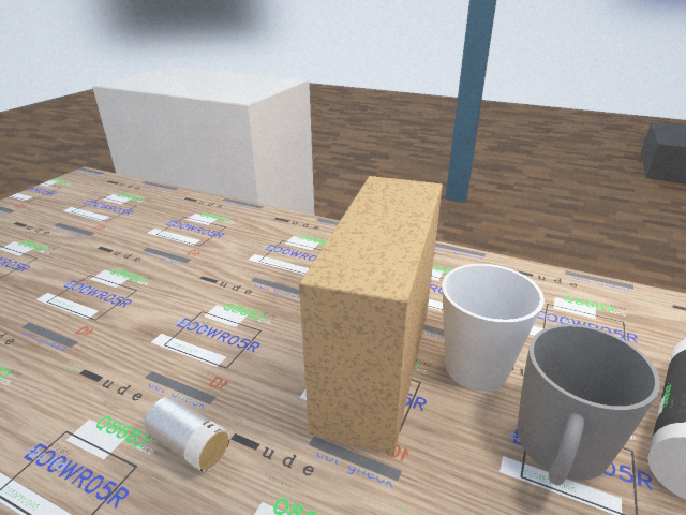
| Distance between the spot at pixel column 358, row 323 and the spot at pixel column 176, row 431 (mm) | 168 |
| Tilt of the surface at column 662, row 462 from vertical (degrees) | 0 |
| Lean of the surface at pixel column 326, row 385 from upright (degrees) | 0 |
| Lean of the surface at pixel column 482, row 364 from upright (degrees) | 8 |
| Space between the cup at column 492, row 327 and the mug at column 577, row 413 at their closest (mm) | 12 |
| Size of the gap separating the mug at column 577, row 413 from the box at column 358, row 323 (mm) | 86 |
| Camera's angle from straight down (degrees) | 58 |
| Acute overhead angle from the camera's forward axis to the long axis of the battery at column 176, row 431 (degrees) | 57 |
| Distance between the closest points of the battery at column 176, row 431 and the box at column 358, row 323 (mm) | 62 |
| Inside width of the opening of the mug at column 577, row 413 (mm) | 79 |
